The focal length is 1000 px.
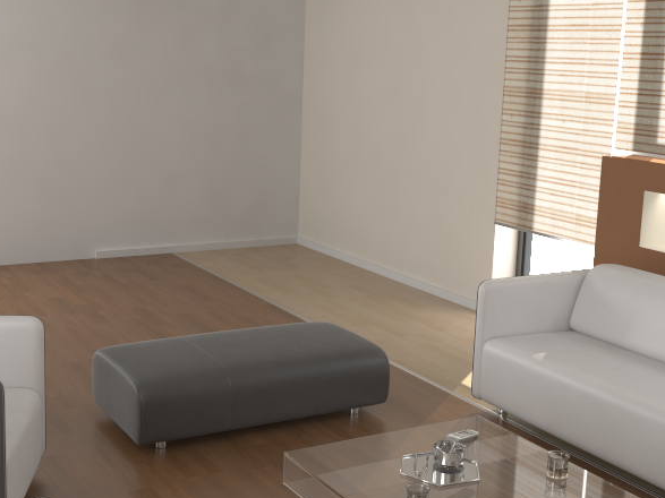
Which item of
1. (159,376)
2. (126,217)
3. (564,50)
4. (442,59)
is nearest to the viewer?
(159,376)

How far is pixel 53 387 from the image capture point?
5.12 metres

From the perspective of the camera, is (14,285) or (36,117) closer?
(14,285)

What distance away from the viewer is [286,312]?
6.74m

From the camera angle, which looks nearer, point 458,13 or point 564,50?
point 564,50

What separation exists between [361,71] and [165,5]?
169 centimetres

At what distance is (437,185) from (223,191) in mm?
2199

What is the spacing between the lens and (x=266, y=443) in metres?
4.52

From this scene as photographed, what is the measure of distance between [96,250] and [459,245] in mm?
3018

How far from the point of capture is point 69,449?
4356mm

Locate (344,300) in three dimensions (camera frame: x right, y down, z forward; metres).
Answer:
(0.09, 0.36, 7.14)

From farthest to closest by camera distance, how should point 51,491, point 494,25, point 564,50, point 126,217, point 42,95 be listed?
point 126,217 → point 42,95 → point 494,25 → point 564,50 → point 51,491

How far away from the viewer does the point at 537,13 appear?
6.26 meters

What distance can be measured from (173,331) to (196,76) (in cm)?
290

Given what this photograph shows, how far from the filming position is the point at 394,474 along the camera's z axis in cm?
351

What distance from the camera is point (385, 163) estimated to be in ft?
25.8

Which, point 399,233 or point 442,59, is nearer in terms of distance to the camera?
point 442,59

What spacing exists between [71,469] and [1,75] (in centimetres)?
429

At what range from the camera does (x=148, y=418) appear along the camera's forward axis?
4.25 m

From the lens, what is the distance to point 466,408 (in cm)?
507

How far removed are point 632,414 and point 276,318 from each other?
2928 mm

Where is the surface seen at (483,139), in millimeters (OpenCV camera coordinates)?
(1022, -743, 6829)

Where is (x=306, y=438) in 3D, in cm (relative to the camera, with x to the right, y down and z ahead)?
(-12, 86, 459)
